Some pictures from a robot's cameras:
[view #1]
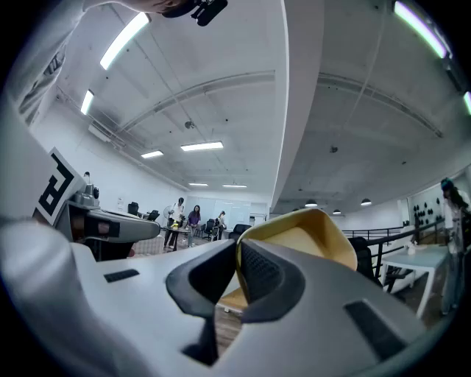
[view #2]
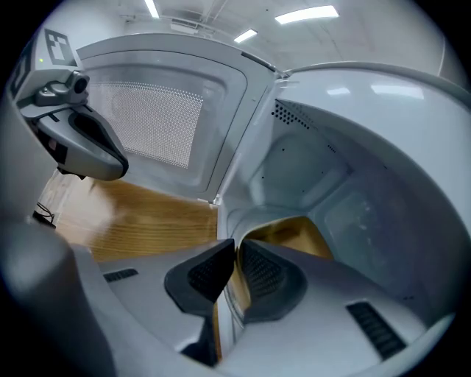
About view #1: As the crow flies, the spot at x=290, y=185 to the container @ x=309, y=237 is 5.47 m.
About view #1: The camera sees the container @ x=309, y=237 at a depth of 0.15 m.
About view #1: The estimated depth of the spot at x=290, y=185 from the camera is 5.08 m.
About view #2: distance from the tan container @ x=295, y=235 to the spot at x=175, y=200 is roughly 0.22 m
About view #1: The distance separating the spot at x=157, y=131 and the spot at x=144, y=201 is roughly 3.12 m.
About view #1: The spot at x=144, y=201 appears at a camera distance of 3.98 m.
